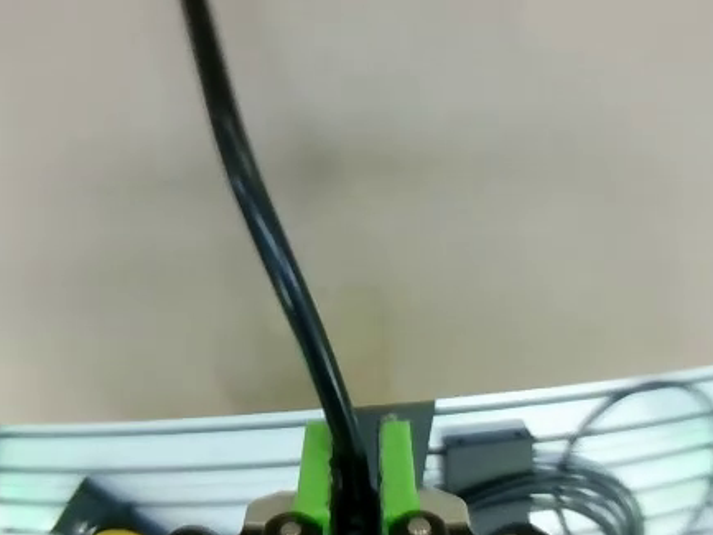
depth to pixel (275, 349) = 0.209m
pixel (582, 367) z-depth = 0.213m
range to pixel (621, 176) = 0.198m
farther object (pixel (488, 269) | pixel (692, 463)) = Pixel (692, 463)
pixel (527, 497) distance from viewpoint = 0.373m
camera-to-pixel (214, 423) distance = 0.382m
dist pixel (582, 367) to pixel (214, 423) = 0.255m
